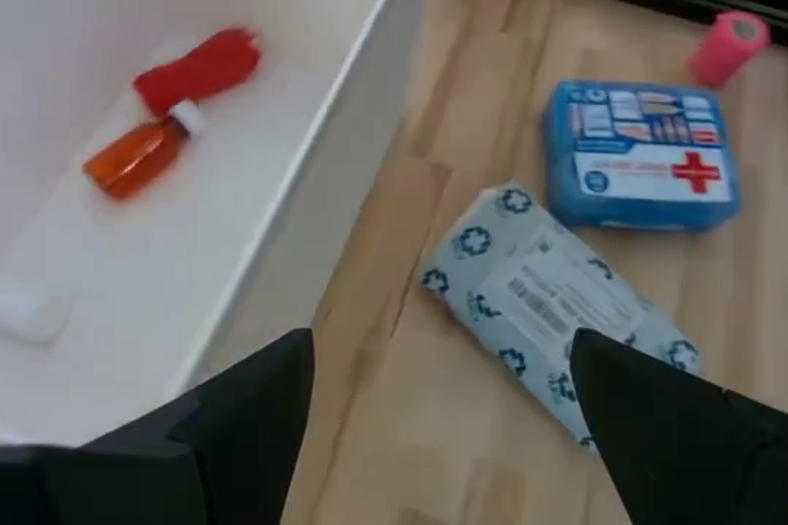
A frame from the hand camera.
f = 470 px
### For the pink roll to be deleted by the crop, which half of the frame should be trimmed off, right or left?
right

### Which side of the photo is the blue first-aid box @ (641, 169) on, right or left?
right

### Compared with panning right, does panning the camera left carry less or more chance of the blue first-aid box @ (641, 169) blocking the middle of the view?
less

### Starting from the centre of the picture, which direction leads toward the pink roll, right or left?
right

